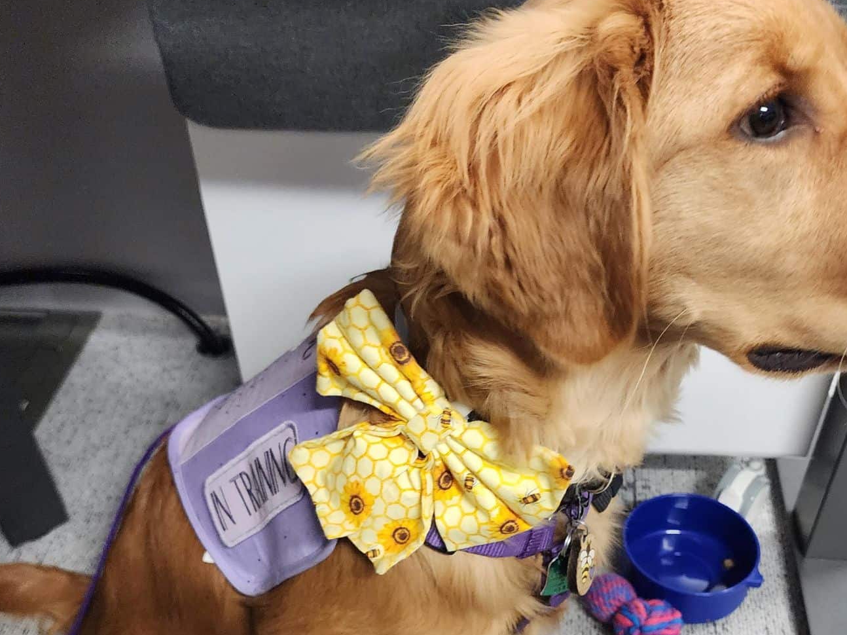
[INFO] the blue plastic dog bowl z-depth: 949 millimetres
[INFO] depth of the dog tag at x=580, y=561: 688 millimetres
[INFO] distance from camera to the yellow bow tie: 625 millimetres
[INFO] the point at x=215, y=82 camera depth: 742 millimetres
[INFO] depth at the point at x=705, y=209: 576 millimetres
